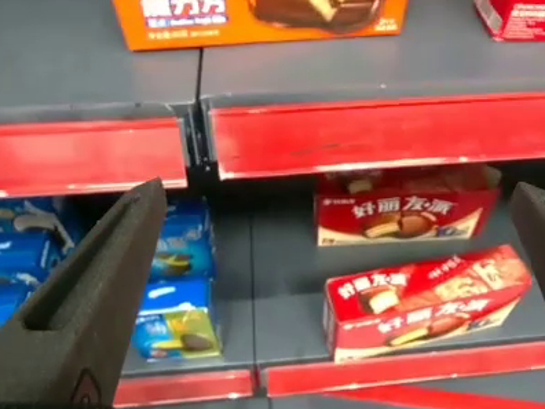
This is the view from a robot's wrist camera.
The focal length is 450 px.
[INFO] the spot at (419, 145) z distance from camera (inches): 10
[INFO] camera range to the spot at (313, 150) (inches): 10
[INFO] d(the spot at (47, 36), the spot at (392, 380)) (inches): 20
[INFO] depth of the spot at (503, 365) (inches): 22
